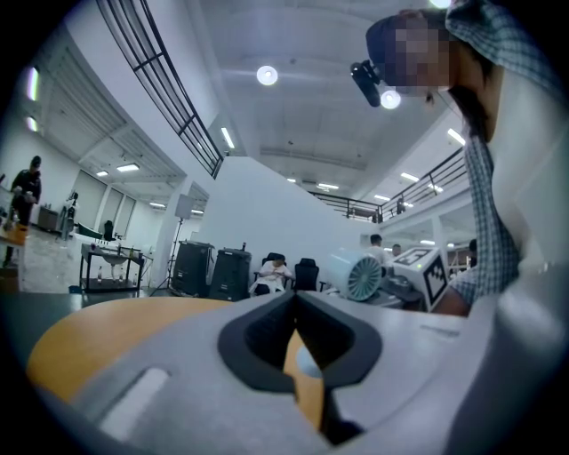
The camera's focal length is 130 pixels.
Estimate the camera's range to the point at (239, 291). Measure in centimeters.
180.6cm

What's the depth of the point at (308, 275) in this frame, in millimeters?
2400mm

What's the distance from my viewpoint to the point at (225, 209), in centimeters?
272.5cm

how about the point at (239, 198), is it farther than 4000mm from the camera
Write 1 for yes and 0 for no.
0

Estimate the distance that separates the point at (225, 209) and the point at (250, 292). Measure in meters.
1.784m

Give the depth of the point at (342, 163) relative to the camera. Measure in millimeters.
4939mm

